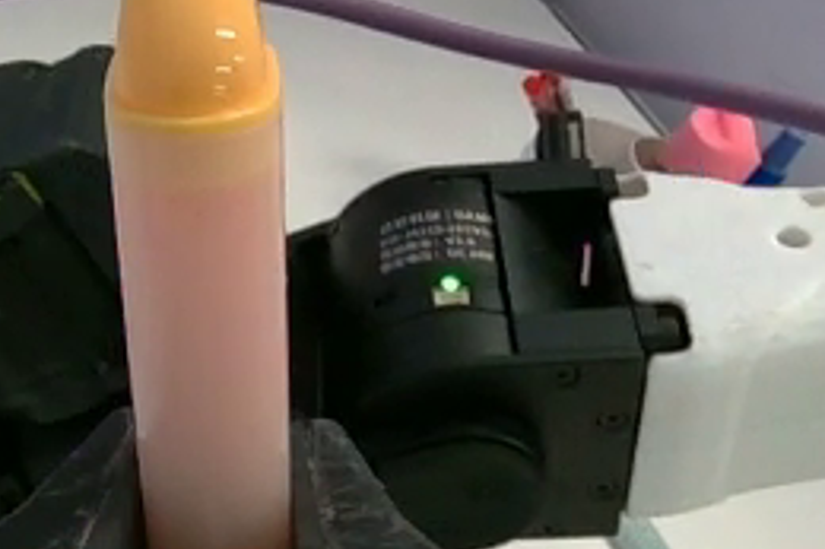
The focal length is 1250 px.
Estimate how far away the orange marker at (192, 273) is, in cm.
10.8
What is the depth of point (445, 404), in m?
0.24
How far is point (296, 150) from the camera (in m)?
0.73
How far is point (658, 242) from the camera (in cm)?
26.1
